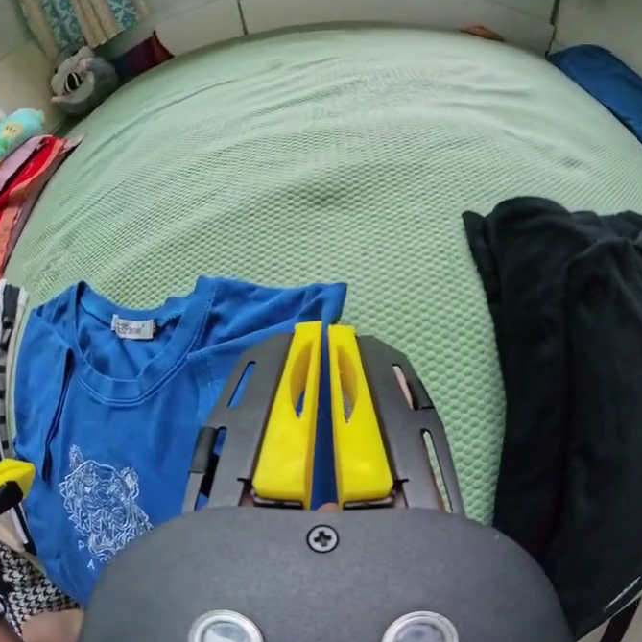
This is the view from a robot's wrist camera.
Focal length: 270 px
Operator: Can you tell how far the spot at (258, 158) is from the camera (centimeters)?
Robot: about 28.8 centimeters
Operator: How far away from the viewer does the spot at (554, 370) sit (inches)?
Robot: about 4.4 inches
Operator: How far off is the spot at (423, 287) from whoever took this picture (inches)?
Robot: about 7.9 inches
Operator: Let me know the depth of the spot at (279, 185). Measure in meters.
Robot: about 0.261 meters
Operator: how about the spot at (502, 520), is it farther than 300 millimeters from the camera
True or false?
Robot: false
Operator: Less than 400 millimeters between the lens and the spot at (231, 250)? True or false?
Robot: true
